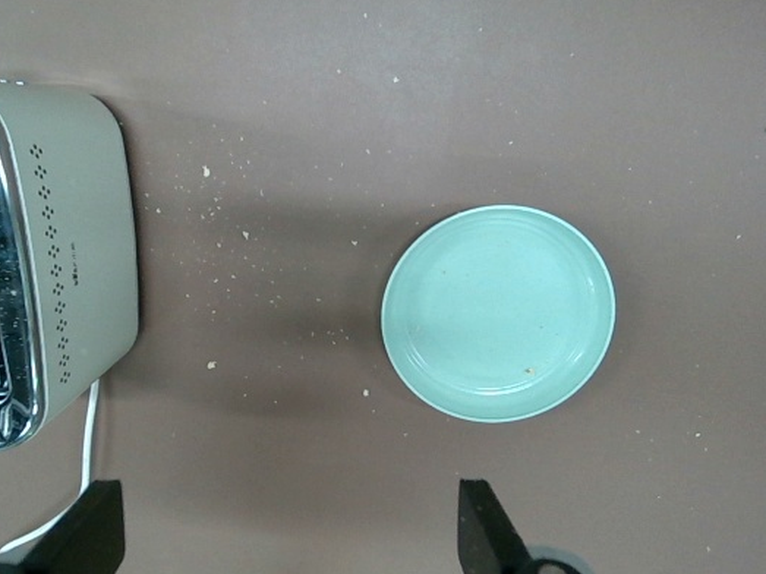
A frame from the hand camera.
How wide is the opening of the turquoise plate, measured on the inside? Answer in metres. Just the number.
0.19
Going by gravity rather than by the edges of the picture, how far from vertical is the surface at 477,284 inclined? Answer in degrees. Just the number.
89
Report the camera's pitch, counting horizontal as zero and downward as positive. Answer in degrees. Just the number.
74
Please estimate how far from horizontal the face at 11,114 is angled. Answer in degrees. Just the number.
90
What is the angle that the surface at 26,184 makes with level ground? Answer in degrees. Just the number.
86
